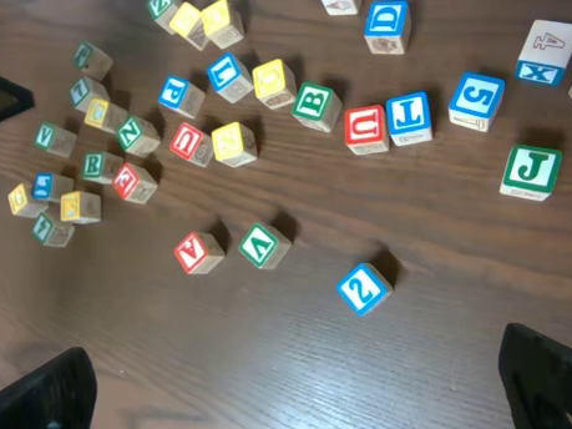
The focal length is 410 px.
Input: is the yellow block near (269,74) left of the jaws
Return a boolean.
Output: true
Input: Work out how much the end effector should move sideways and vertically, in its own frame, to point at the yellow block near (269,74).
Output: left: 1.5 cm; up: 4.2 cm
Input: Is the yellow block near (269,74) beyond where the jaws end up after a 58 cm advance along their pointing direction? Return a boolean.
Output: false
